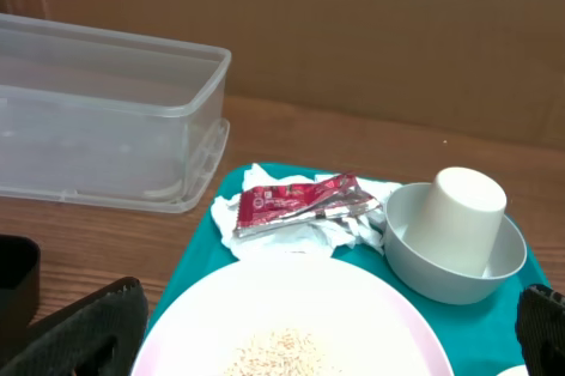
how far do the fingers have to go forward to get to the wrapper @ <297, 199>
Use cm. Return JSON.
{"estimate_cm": 21.7}
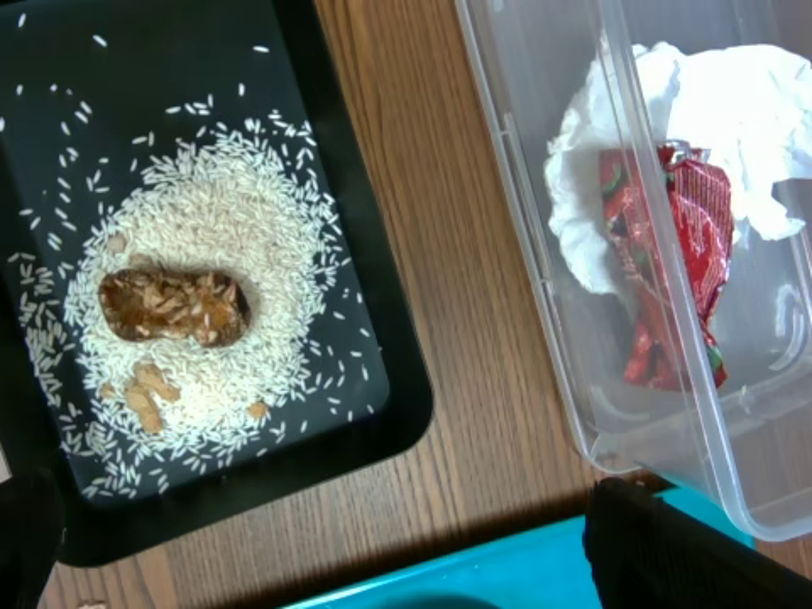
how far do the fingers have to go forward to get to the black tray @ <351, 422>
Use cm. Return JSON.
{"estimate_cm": 16.5}
